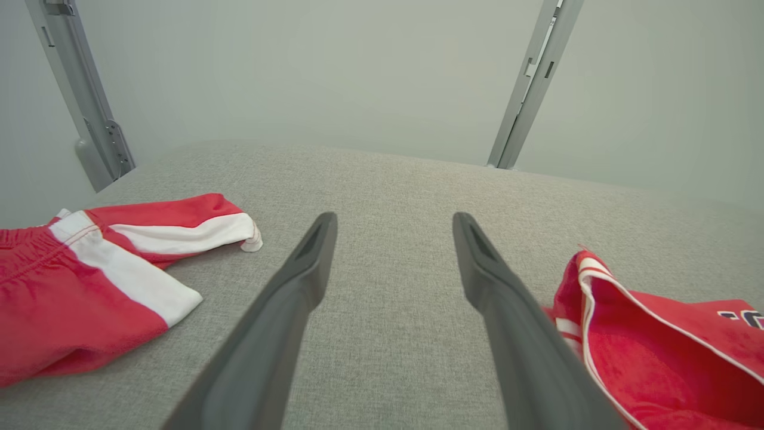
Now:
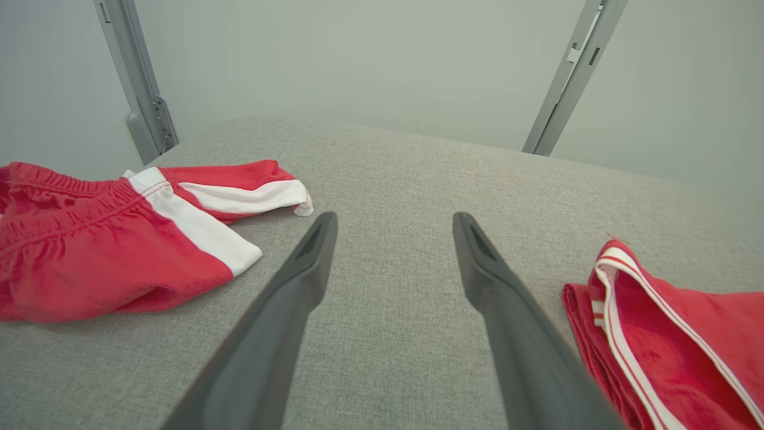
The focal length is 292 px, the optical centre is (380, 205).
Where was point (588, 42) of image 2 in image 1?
[543, 56]
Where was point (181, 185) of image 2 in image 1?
[113, 228]
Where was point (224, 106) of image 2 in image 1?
[183, 128]
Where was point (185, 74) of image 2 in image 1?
[140, 96]
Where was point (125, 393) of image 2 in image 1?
out of view
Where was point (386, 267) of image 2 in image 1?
[338, 303]
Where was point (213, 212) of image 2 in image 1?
[149, 256]
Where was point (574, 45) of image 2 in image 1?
[530, 60]
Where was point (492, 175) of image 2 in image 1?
[452, 194]
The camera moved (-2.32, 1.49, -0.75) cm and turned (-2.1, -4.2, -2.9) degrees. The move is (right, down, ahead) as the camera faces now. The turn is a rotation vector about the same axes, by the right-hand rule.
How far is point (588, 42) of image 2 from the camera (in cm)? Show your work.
In image 1: (543, 56)
Lens distortion: small
Without the rotation = (543, 56) rotated by (2.1, 4.2, 2.9) degrees = (584, 44)
Shift in x = 584 - 588 = -4 px, too small to triangulate
Depth by eye ≈ 58.6 cm
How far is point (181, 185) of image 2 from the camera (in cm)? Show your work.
In image 1: (113, 228)
Lens distortion: too large to triangulate
Depth by eye ≈ 22.8 cm
